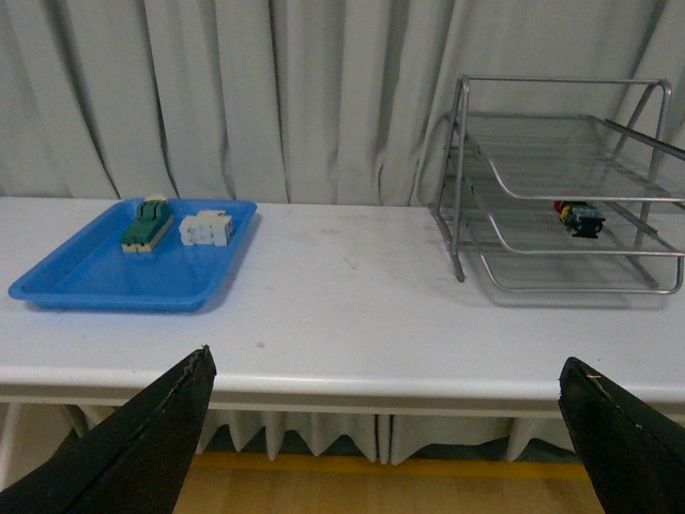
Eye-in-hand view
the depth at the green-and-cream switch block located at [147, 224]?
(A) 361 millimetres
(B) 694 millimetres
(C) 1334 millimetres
B
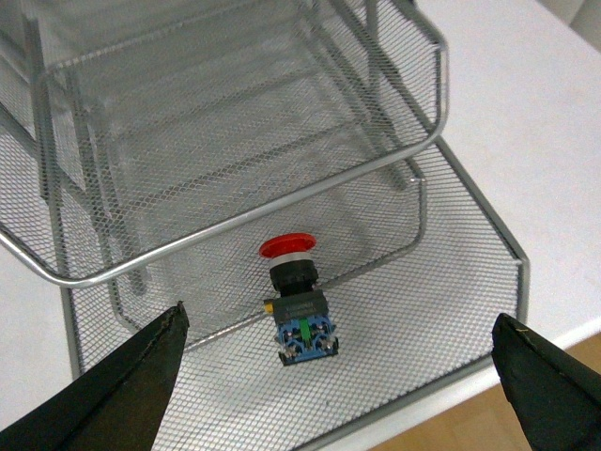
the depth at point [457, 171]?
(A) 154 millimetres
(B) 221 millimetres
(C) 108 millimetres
B
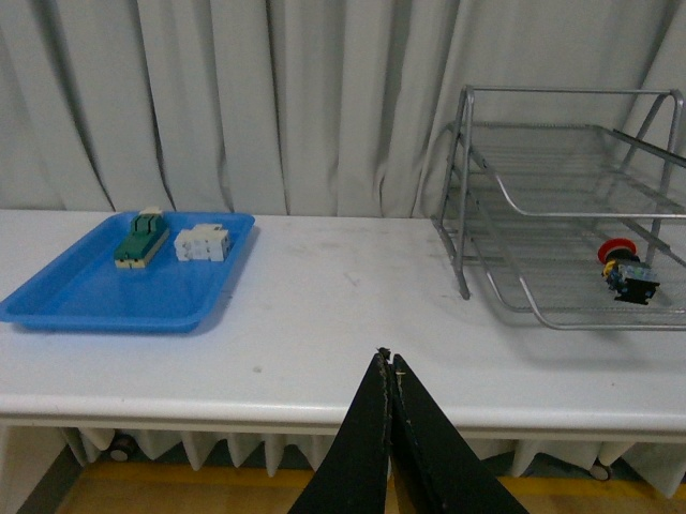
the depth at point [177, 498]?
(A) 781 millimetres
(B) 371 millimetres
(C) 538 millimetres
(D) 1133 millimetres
D
